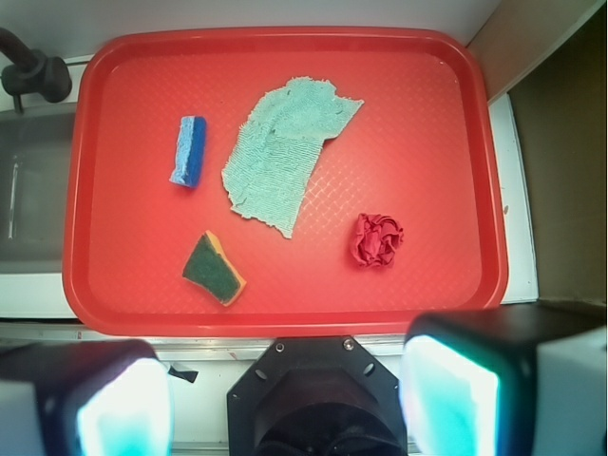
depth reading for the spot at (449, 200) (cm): 32.1
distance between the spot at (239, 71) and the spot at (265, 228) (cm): 17.3
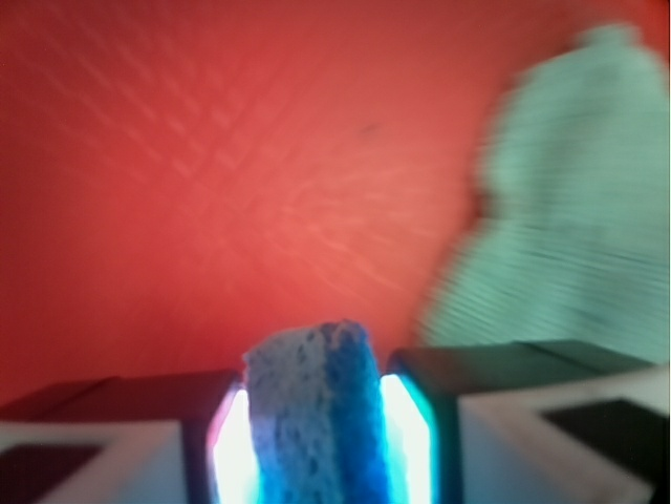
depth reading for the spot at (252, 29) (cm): 10.7
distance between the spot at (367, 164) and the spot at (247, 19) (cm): 6.0
